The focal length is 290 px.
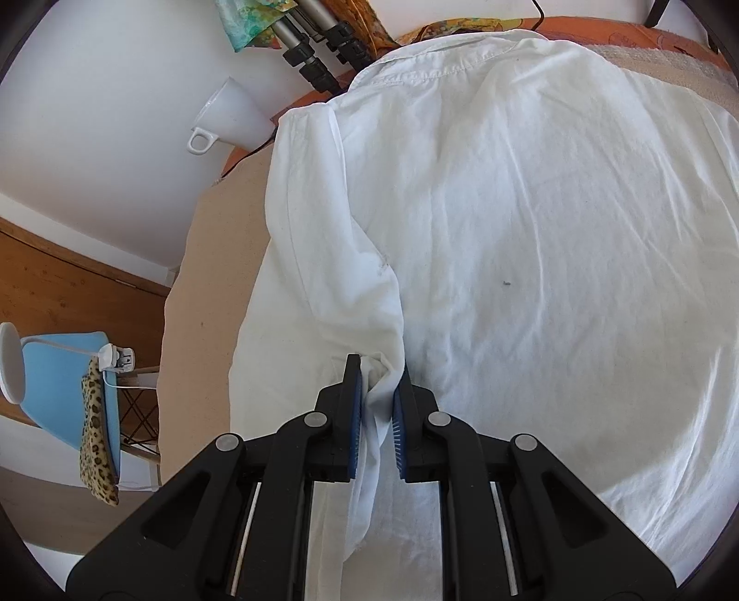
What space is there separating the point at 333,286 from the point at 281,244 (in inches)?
1.87

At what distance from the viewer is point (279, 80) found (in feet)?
0.90

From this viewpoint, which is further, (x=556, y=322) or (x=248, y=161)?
(x=248, y=161)

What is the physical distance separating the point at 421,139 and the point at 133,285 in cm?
149.6

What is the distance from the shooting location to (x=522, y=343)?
93 millimetres

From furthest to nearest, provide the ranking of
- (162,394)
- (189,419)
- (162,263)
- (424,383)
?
(162,263) → (162,394) → (189,419) → (424,383)

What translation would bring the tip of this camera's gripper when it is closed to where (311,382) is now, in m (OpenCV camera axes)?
(-0.030, 0.006, 0.000)

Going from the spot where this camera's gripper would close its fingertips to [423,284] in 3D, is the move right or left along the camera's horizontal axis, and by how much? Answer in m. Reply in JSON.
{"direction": "right", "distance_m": 0.021}

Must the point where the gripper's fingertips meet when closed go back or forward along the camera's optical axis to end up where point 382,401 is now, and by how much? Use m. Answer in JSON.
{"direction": "back", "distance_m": 0.033}

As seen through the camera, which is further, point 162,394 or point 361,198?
point 162,394

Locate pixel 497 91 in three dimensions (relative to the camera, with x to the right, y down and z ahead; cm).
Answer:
(7.0, -11.2, 11.8)

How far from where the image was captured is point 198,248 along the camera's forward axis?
30.9 cm

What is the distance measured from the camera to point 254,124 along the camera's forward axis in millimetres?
291

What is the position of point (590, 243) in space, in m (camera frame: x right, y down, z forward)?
(0.085, -0.019, 0.086)

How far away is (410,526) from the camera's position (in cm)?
8.8

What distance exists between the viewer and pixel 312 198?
0.480ft

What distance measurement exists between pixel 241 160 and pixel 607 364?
1.282 ft

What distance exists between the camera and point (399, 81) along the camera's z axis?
16.8 centimetres

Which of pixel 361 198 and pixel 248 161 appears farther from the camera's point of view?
pixel 248 161

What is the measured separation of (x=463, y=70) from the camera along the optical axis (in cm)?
13.9

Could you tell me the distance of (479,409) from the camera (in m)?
0.09

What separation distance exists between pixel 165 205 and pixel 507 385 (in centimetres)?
84.5

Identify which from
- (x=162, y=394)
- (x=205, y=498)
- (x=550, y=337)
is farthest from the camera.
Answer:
(x=162, y=394)

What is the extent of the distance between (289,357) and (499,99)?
0.585 feet

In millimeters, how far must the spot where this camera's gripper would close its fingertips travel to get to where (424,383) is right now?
29

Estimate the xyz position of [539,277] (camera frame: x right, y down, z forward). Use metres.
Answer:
(0.064, -0.006, 0.095)

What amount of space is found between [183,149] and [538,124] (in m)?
0.55
